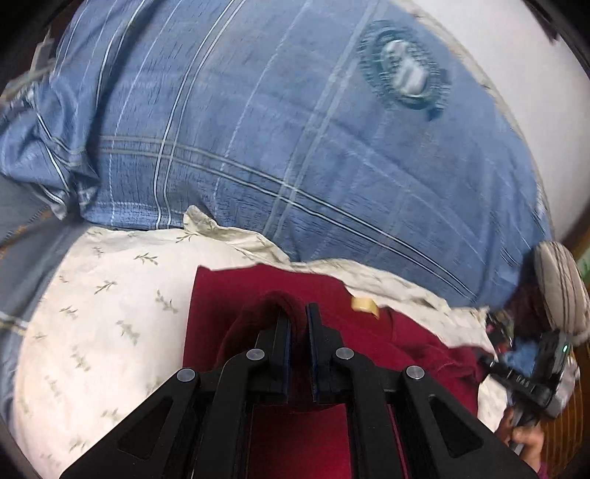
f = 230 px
distance from camera to the round emblem seen at (403, 70) in mm? A rough figure will do. Answer in a sentence.
I'd say 209mm.
Give the depth of the cream leaf-print cloth seen at (110, 313) relative to the camera. Give it in mm. A rough figure will do. Tell me briefly.
Looks like 146mm.
Does this frame include the blue striped bedcover? (yes/no)
Yes
